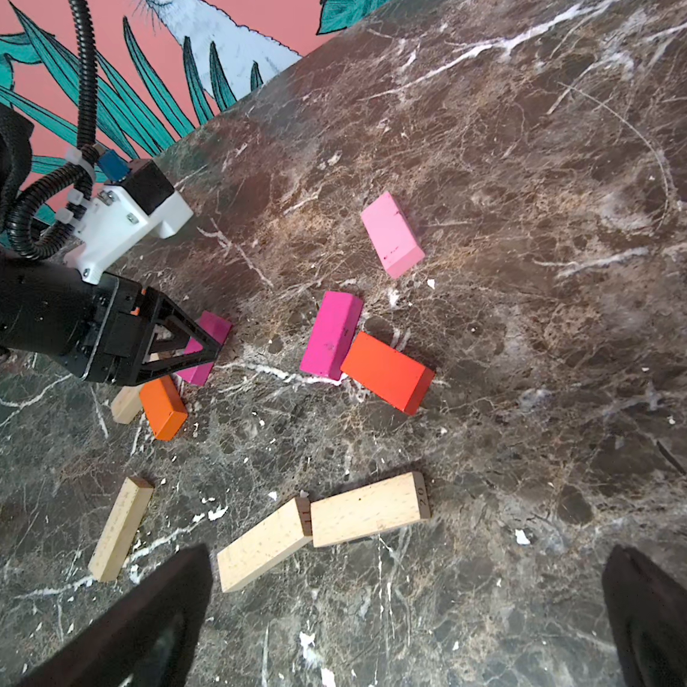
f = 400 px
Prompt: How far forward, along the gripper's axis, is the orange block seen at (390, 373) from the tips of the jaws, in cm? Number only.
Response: 16.1

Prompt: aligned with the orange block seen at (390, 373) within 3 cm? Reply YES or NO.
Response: NO.

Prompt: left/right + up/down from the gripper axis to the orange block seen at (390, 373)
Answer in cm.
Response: left by 1.0, down by 4.8

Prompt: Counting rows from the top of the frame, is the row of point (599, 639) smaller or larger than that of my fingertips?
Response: Larger.

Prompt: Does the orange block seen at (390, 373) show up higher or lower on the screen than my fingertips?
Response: Higher.

